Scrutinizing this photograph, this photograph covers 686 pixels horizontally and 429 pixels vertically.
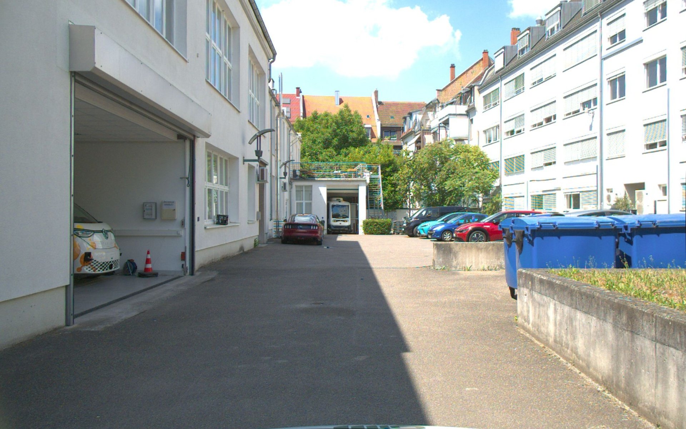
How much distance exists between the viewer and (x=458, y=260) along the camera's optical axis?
47.1 feet

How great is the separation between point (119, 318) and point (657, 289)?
21.9ft

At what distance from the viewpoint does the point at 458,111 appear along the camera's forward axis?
190 ft

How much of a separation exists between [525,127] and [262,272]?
35.6 meters

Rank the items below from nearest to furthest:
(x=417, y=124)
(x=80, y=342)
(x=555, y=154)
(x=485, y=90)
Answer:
1. (x=80, y=342)
2. (x=555, y=154)
3. (x=485, y=90)
4. (x=417, y=124)

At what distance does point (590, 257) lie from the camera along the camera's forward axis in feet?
23.5

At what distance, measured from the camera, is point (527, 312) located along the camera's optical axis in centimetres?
695

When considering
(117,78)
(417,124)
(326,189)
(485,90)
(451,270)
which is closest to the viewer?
(117,78)

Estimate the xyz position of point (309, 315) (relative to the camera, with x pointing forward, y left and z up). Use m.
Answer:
(8.42, 0.56, -1.45)

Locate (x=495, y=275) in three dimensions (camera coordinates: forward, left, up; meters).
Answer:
(12.99, -3.30, -1.38)

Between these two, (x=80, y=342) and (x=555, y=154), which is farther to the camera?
(x=555, y=154)

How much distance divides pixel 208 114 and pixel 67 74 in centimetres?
785

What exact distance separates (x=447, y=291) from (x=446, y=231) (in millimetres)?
20819

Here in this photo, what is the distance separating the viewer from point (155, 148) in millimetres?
13755

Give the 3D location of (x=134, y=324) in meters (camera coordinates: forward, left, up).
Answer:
(7.65, 2.84, -1.43)

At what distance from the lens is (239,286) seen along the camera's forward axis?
11.8 m

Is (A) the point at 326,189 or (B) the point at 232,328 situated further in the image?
(A) the point at 326,189

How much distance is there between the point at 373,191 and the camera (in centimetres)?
5458

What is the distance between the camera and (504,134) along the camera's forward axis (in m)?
49.4

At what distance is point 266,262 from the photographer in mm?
16333

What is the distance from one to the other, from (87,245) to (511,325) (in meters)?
8.35

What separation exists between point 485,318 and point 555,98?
117ft

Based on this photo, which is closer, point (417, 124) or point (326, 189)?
point (326, 189)
